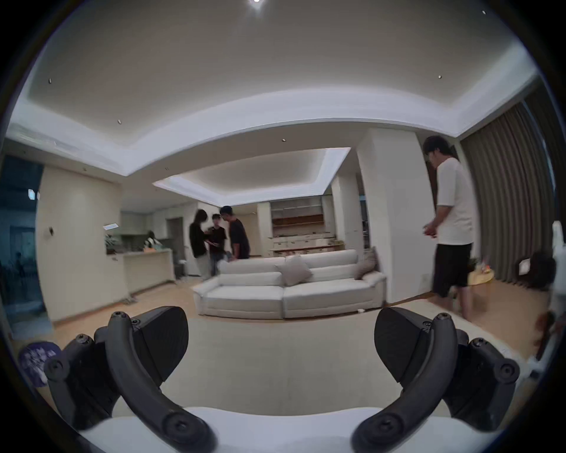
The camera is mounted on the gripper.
How far back is pixel 188,121 relative to pixel 230,339, as seen by the camera? No need to be exact. Answer in a sentence.
From the viewpoint, pixel 188,121 is farther than pixel 230,339 by approximately 0.9 m.
Does pixel 372,159 appear deeper in the image than pixel 414,191?
Yes
I'm trying to tell which is farther from the camera, pixel 404,260 or pixel 324,325. Answer in a sentence.
Depth comparison of pixel 404,260 and pixel 324,325: the farther is pixel 404,260.
camera to pixel 287,364 distance pls
No need to be exact. Answer in a sentence.
From the viewpoint of this photo, pixel 287,364 is 0.6 m away.
